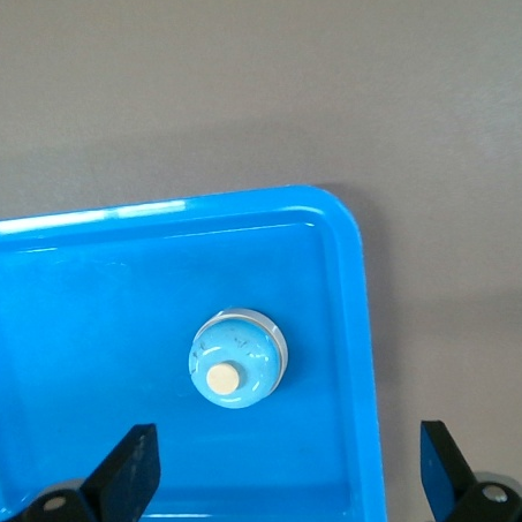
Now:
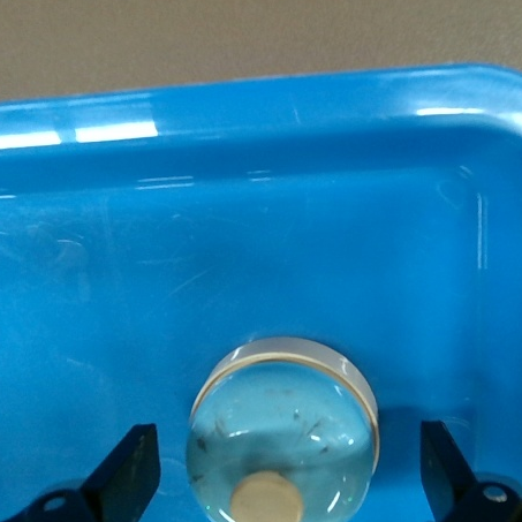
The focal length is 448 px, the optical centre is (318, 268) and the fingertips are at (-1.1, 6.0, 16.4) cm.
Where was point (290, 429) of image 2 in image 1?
[232, 345]
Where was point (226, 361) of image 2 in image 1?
[208, 321]
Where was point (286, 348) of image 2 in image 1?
[236, 312]
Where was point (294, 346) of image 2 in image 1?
[240, 311]
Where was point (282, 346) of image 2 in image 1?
[234, 311]
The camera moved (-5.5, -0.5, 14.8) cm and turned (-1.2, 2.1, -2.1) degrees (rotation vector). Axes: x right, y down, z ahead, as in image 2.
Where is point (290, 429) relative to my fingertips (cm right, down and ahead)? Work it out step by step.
Same point in image 1: (232, 345)
Lens distortion: small
With the camera's turn undone = (232, 345) rotated by (1.2, -2.1, 2.1) degrees = (213, 332)
Shift in y = 332 - 429 = -97 px
Pixels from centre = 332 - 268 = 64 px
Depth = (focal length * move down - pixels from centre * move ahead) / shift = (448 * (-0.5) - 64 * 14.8) / (-97) = (-224 - 947.2) / (-97) = -1171.2 / (-97) = 12.1 cm
Right of the camera = (x - centre x) * depth / focal length = (290 - 318) * 12.1 / 448 = -0.8 cm
Down from the camera = (y - centre y) * depth / focal length = (429 - 268) * 12.1 / 448 = 4.3 cm
Offset = (right, down, depth) - fingertips = (-0.8, 4.3, 12.1) - (-1.1, 6.0, 16.4) = (0.3, -1.7, -4.3) cm
Between the fingers? no
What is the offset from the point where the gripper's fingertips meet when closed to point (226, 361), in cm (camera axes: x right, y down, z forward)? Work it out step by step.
Same point in image 1: (208, 321)
Lens distortion: small
With the camera's turn undone = (208, 321) rotated by (1.2, -2.1, 2.1) degrees = (189, 308)
Shift in y = 308 - 361 = -53 px
Pixels from centre = 308 - 268 = 40 px
Depth = (focal length * move down - pixels from centre * move ahead) / shift = (448 * (-0.5) - 40 * 14.8) / (-53) = (-224 - 592) / (-53) = -816 / (-53) = 15.4 cm
Right of the camera = (x - centre x) * depth / focal length = (226 - 318) * 15.4 / 448 = -3.2 cm
Down from the camera = (y - centre y) * depth / focal length = (361 - 268) * 15.4 / 448 = 3.2 cm
Offset = (right, down, depth) - fingertips = (-3.2, 3.2, 15.4) - (-1.1, 6.0, 16.4) = (-2.1, -2.8, -1.0) cm
Between the fingers? no
